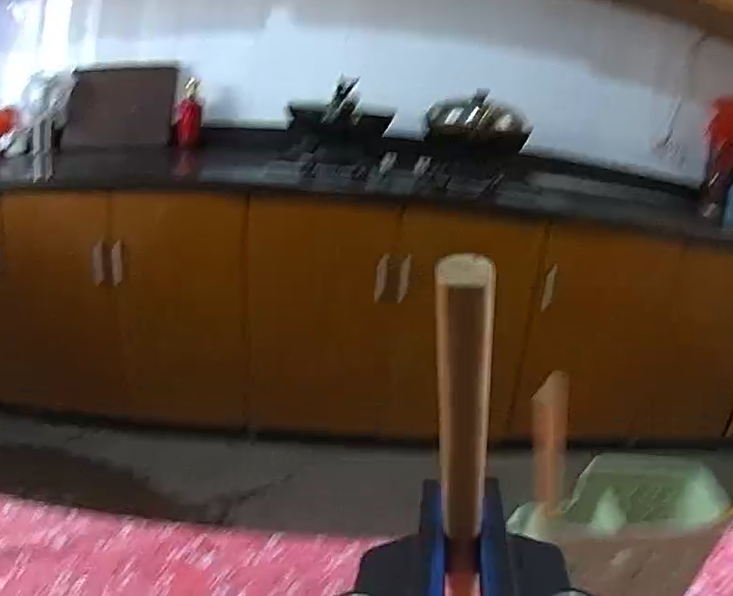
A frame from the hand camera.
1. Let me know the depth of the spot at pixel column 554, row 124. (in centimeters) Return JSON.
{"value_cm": 185.6}
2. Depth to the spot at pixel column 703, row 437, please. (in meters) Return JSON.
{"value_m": 1.632}
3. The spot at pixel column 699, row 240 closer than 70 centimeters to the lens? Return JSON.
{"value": false}
